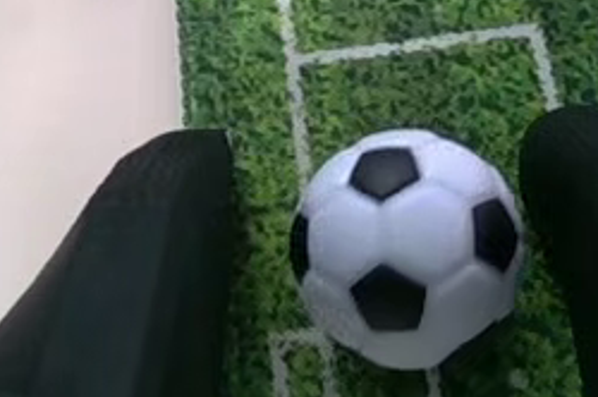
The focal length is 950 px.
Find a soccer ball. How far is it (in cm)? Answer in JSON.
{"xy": [405, 228], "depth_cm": 8.1}
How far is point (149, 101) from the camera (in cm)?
11.1
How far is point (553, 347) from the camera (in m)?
0.096
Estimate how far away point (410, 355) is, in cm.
8.4
